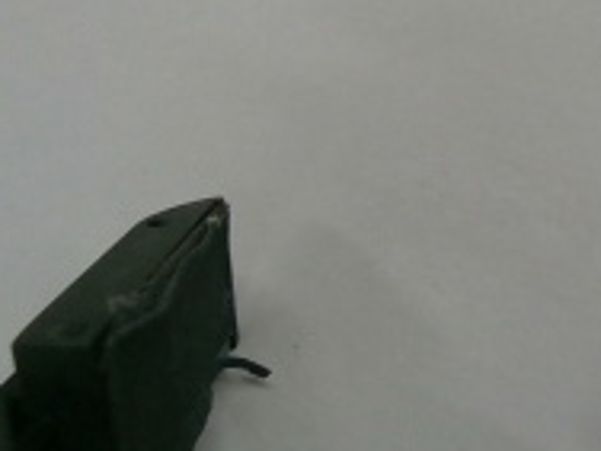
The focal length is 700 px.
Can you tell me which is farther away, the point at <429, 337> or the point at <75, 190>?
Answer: the point at <75, 190>
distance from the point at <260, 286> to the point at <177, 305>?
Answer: about 39 mm
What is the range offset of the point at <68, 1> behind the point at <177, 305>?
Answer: about 75 mm
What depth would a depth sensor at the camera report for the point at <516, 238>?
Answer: about 111 mm
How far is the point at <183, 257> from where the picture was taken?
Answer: about 80 mm
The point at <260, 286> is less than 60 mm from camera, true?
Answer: no
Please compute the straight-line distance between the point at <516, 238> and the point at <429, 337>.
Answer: about 22 mm
